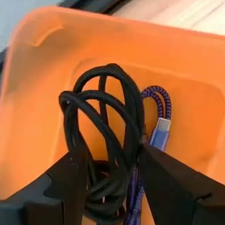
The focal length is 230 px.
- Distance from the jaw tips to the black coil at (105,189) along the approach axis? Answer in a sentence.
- Measured along the approach axis, the fingertips are short of the black coil at (105,189) by 7 millimeters.
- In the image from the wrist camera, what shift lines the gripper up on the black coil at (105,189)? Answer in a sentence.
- The gripper is lined up with the black coil at (105,189) once it moves 3 millimeters to the left and 24 millimeters down.
